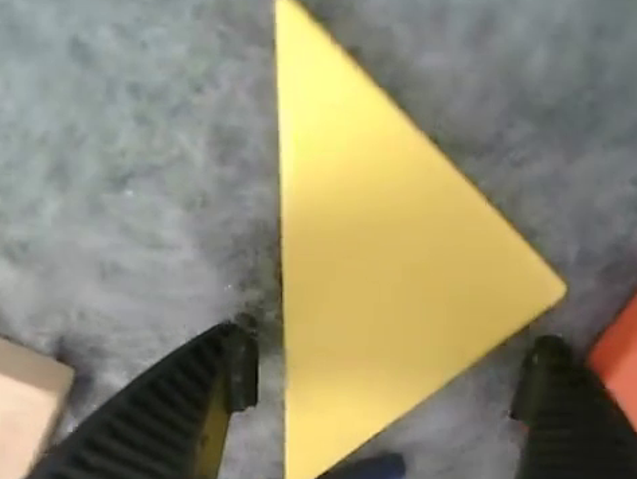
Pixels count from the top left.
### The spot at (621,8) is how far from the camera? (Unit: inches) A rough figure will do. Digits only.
4

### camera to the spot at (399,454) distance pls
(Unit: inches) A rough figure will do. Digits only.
5

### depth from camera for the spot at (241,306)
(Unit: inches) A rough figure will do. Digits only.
5

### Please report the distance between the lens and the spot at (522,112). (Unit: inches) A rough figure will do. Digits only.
4

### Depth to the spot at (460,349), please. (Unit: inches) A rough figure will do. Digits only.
4

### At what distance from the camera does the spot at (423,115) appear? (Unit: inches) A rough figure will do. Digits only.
4

